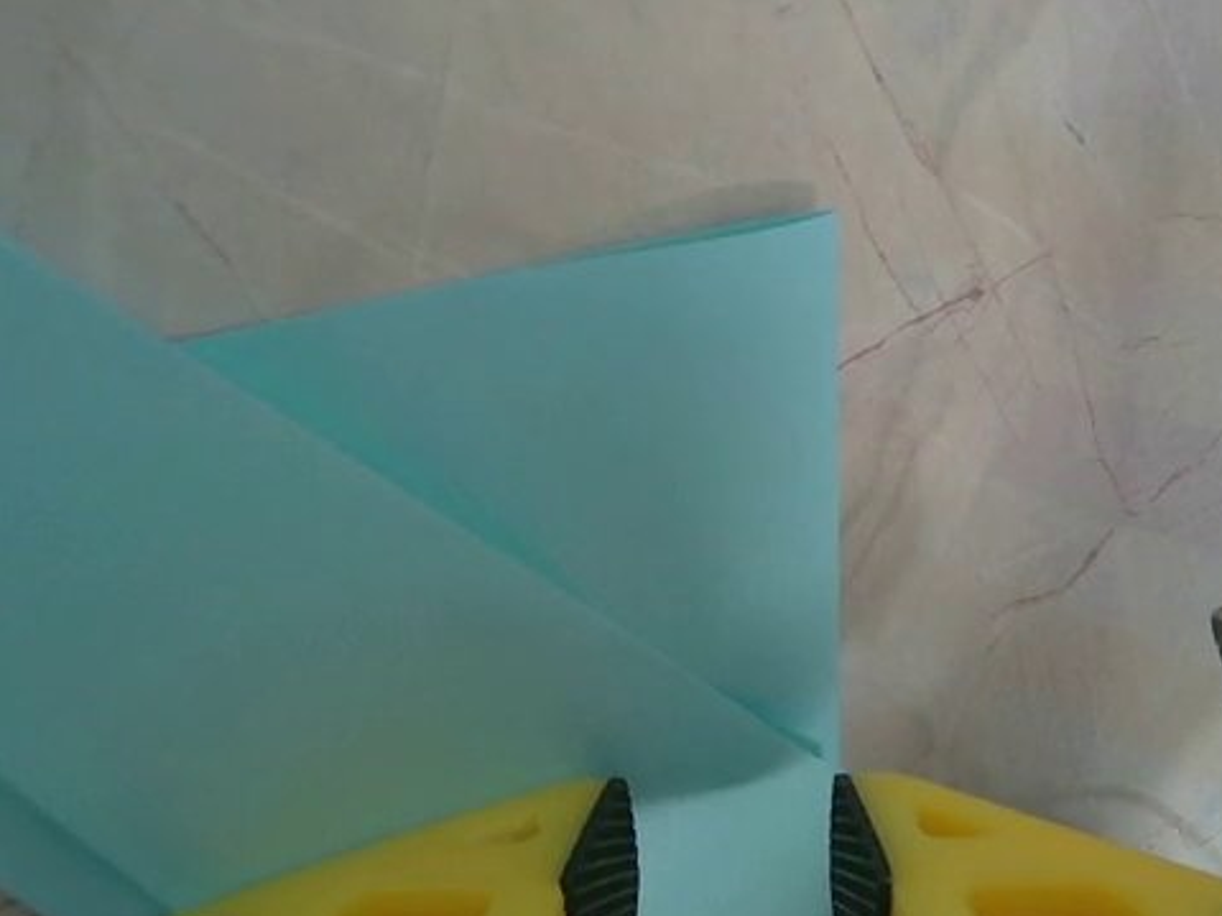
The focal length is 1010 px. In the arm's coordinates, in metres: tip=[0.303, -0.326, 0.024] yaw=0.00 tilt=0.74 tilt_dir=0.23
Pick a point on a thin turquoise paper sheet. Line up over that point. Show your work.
Thin turquoise paper sheet: pixel (131, 511)
Going straight down, the gripper lands at: (677, 790)
Error right in the picture ≈ -0.041 m
Error up in the picture ≈ 0.040 m
Picture right, in the arm's axes = (cos(yaw), sin(yaw)) = (cos(0.00), sin(0.00)) = (1.000, 0.000)
Picture up, in the arm's axes = (-sin(yaw), cos(yaw)) = (0.000, 1.000)
Move = error right × picture right + error up × picture up = -0.041 × (1.000, 0.000) + 0.040 × (0.000, 1.000) = (-0.041, 0.040) m
Goal = tip + move = (0.303, -0.326) + (-0.041, 0.040) = (0.262, -0.286) m
Length of the move = √((-0.041)² + 0.040²) = 0.057 m
Already lined up (within 0.02 m)? 0.057 ≥ 0.02, so no
